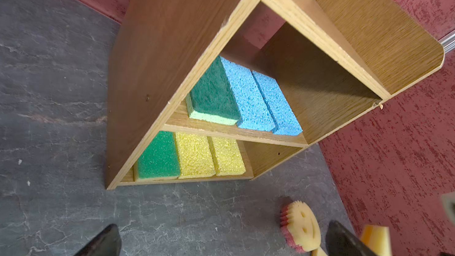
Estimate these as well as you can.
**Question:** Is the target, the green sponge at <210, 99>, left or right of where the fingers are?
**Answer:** Left

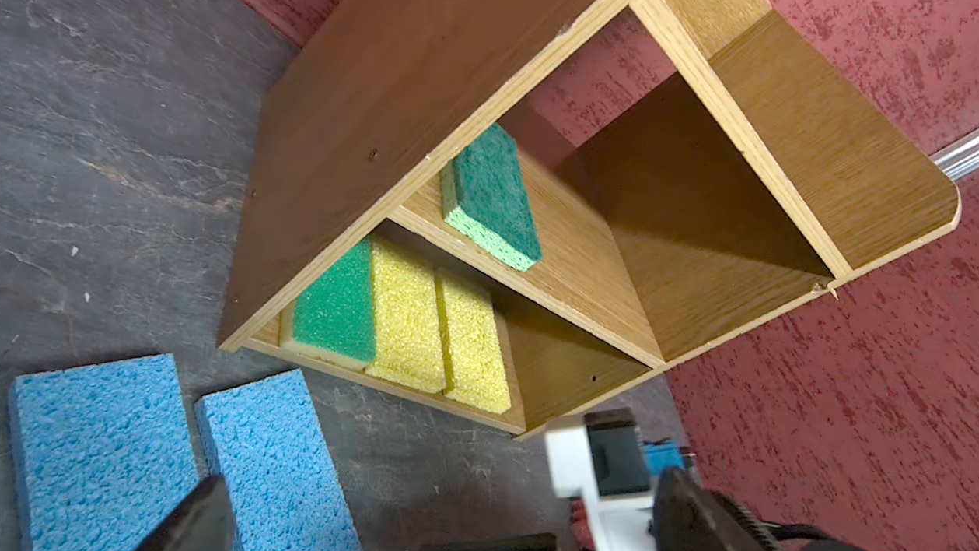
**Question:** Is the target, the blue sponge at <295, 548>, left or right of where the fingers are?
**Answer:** Left

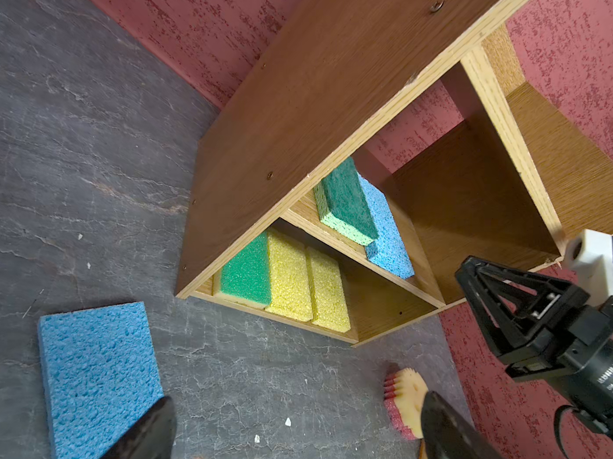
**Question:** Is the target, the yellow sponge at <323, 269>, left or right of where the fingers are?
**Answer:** Right

